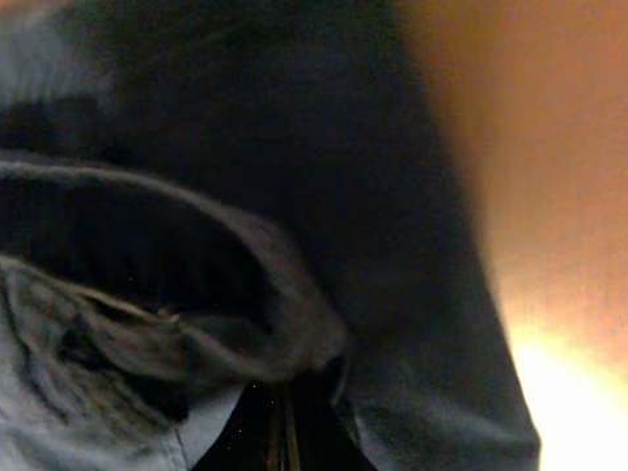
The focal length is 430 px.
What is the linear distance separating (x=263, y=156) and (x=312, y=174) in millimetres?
11

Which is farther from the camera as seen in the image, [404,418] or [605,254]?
[404,418]

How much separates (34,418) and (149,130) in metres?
0.096

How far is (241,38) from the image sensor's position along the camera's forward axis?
3.21 inches

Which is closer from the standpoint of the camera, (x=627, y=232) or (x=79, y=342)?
(x=627, y=232)

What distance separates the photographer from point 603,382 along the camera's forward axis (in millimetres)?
91

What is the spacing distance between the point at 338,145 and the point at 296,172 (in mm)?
10

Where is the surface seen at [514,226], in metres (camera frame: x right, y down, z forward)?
(0.038, -0.002, 0.084)

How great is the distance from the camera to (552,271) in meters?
0.085

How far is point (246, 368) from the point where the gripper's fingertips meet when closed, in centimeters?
1.1

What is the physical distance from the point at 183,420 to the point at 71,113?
0.083 meters

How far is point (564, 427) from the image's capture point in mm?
95

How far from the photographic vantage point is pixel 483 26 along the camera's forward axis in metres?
0.074

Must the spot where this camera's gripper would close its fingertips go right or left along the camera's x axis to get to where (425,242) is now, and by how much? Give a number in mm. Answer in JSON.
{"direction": "right", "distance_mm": 31}

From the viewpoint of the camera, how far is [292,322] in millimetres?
97

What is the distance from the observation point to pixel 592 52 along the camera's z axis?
7.3cm

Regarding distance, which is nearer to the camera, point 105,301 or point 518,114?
point 518,114

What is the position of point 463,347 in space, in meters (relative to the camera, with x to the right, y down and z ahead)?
(0.032, 0.024, 0.094)

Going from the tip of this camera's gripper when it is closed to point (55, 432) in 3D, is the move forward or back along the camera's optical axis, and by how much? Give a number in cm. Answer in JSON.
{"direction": "forward", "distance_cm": 2.6}

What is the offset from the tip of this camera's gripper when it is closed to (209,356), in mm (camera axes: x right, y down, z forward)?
(-18, -5, 8)

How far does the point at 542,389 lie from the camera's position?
0.094 meters

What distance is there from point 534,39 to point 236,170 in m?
0.060

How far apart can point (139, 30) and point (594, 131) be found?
8.7 centimetres

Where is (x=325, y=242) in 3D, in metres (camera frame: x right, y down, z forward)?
(0.002, 0.002, 0.094)

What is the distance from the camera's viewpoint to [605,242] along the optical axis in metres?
0.082
